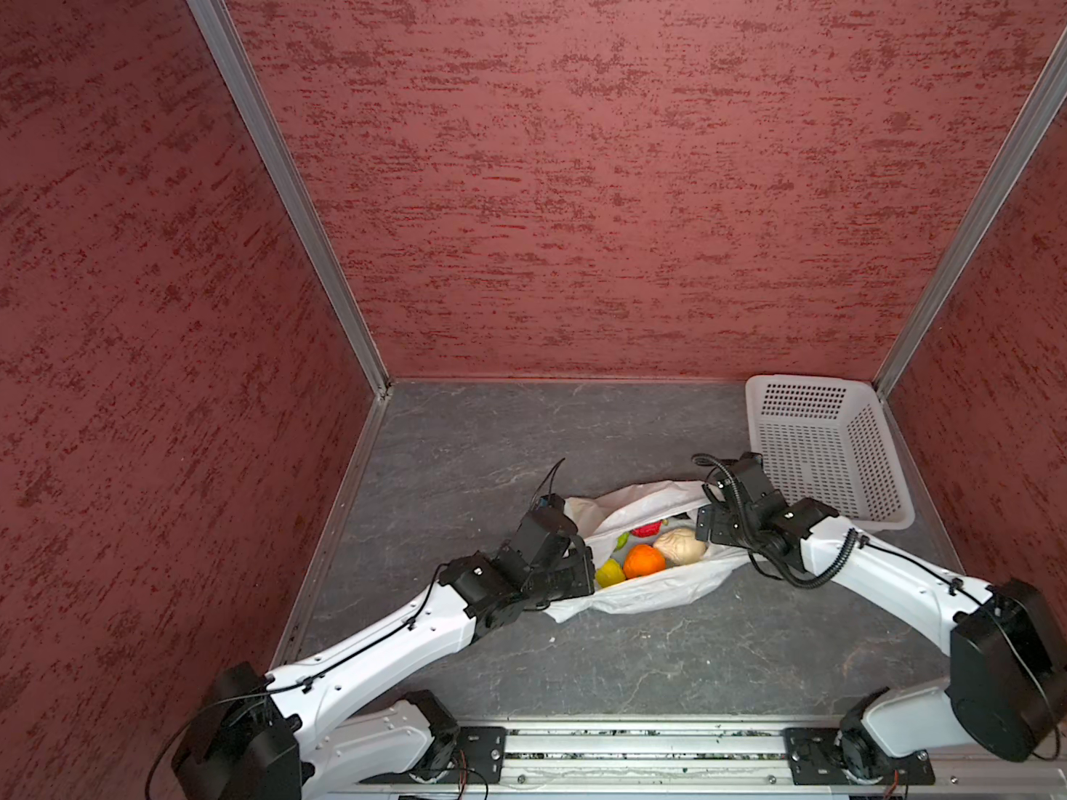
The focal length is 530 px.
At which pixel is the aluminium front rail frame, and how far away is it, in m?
(726, 780), 0.746 m
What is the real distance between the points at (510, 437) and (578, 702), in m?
0.548
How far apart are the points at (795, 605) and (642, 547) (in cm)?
28.3
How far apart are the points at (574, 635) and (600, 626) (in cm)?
4.4
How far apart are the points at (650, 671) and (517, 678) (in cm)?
20.9
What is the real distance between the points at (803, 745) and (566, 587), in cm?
41.1
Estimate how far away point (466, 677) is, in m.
0.825
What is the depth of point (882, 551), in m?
0.547
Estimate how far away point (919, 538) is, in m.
0.999
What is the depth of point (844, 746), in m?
0.683
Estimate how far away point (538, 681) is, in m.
0.821
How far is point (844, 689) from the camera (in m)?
0.821
